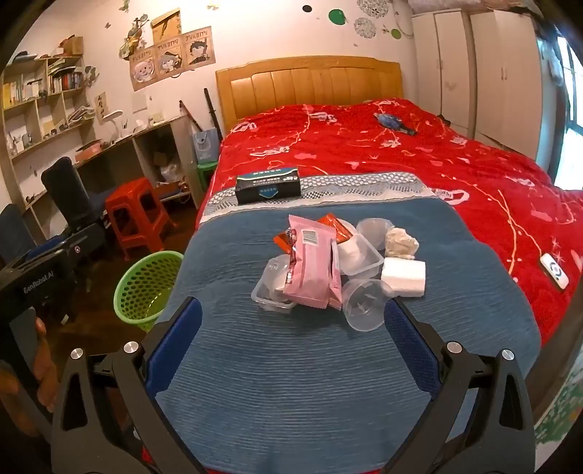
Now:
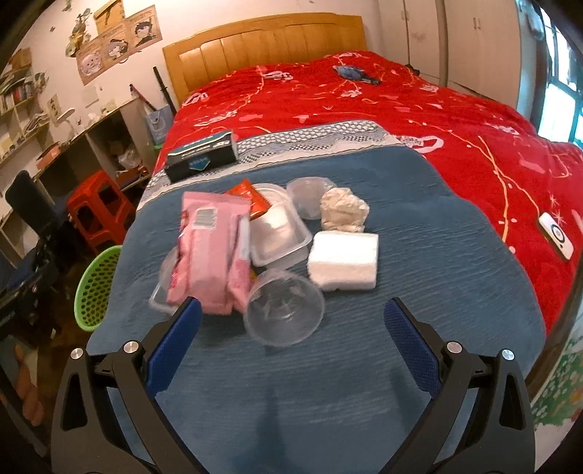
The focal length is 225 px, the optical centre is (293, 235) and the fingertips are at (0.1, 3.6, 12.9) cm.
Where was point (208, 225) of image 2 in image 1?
[314, 243]
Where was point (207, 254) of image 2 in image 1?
[315, 262]
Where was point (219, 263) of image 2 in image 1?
[323, 270]
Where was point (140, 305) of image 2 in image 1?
[227, 301]
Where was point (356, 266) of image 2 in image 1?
[412, 281]
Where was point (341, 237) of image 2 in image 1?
[402, 261]
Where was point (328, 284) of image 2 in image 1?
[394, 292]
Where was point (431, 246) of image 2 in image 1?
[457, 273]
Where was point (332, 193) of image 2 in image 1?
[395, 231]
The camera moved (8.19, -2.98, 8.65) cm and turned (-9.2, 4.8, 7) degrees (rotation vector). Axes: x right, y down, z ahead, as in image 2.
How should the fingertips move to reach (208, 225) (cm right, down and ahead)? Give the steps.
In image 1: (314, 243)
Lens distortion: small
Without the rotation = (314, 243) rotated by (9.2, -4.8, -7) degrees = (294, 205)
Shift in x = 294 - 208 = 86 px
Pixels from centre = 294 - 293 = 1 px
Depth = (focal length · move right - pixels from centre · move ahead) / shift = (225 · 8.19 - 1 · 8.65) / 86 = (1842.75 - 8.65) / 86 = 1834.1 / 86 = 21.3 cm
Right of the camera ≈ -8.5 cm
Down from the camera ≈ -1.0 cm
From the fingertips = (right, down, depth) - fingertips = (-8.5, -1.0, 21.3) - (0.1, 3.6, 12.9) = (-8.6, -4.6, 8.4) cm
Between the fingers? no
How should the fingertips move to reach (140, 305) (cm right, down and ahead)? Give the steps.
In image 1: (227, 301)
Lens distortion: too large to triangulate
Depth by eye ≈ 23.1 cm
Right of the camera ≈ -19.9 cm
Down from the camera ≈ 9.0 cm
From the fingertips = (right, down, depth) - fingertips = (-19.9, 9.0, 23.1) - (0.1, 3.6, 12.9) = (-20.0, 5.4, 10.2) cm
Between the fingers? no
